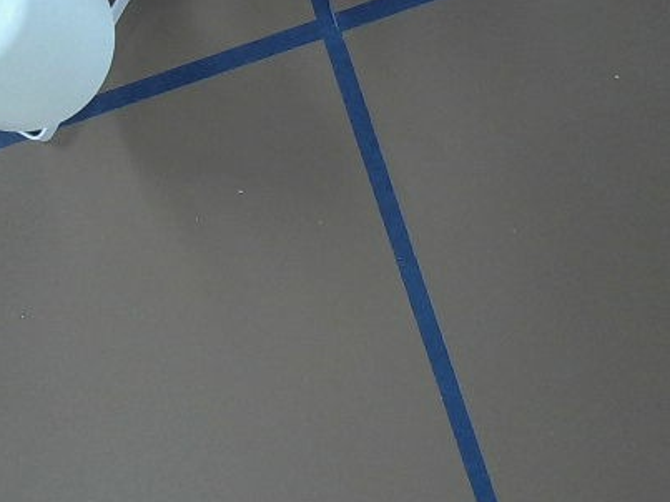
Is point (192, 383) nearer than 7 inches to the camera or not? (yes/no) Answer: no
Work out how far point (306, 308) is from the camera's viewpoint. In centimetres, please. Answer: 38.4 centimetres
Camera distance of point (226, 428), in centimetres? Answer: 38.6 centimetres
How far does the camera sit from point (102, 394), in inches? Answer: 15.0 inches
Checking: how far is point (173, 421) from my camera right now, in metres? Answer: 0.384 metres
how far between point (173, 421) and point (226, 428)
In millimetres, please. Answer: 27 millimetres
